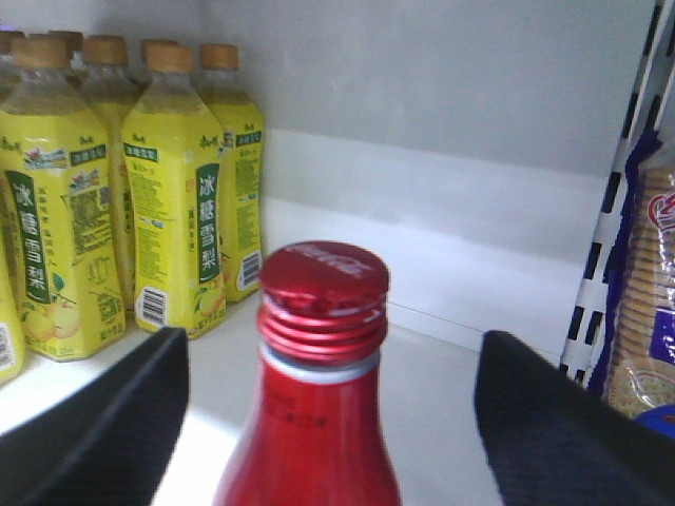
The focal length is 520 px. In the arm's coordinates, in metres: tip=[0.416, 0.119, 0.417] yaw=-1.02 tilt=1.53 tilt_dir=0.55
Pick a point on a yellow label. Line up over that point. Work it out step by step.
Yellow label: at (53, 155)
Spot straight below the gripper: (336, 367)
Offset right in the image ~ -0.169 m
Offset up in the image ~ 0.216 m
Image right, in the arm's axes = (cos(yaw), sin(yaw)) = (cos(-1.02), sin(-1.02)) = (0.523, -0.852)
Image up, in the arm's axes = (-sin(yaw), cos(yaw)) = (0.852, 0.523)
Move = offset right * image right + offset up * image up = -0.169 * (0.523, -0.852) + 0.216 * (0.852, 0.523) = (0.096, 0.257) m
New position = tip + move = (0.416, 0.119) + (0.096, 0.257) = (0.512, 0.376) m
Length of the move = sqrt(0.096**2 + 0.257**2) = 0.274 m
Lined up to begin with (within 0.02 m)? 0.274 >= 0.02, so no
